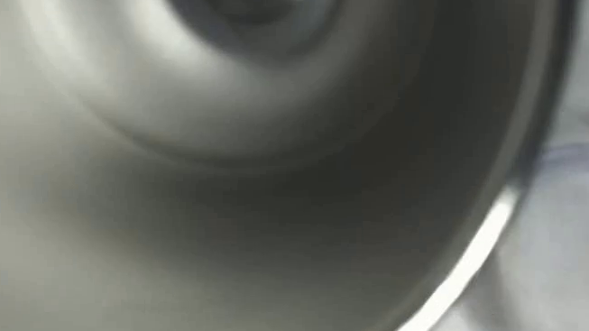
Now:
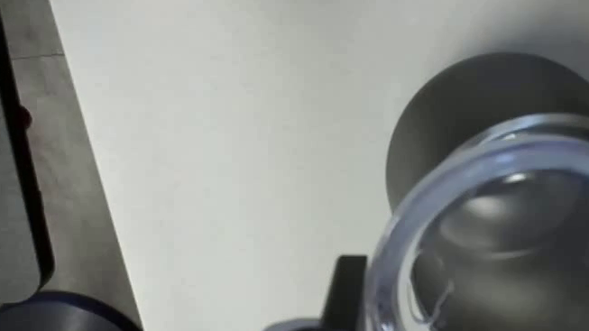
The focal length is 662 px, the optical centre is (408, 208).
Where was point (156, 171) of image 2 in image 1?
out of view
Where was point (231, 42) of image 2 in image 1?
out of view
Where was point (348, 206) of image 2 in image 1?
hidden
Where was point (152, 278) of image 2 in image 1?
out of view
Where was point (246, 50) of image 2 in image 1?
out of view
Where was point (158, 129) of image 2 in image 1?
out of view
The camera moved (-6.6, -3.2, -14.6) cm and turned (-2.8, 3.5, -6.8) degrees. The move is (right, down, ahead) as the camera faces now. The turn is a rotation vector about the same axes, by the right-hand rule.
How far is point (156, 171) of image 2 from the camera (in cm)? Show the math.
In image 1: out of view, so can't triangulate
Depth ≈ 28.7 cm
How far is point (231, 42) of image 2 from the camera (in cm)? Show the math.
In image 1: out of view, so can't triangulate
Depth ≈ 26.7 cm
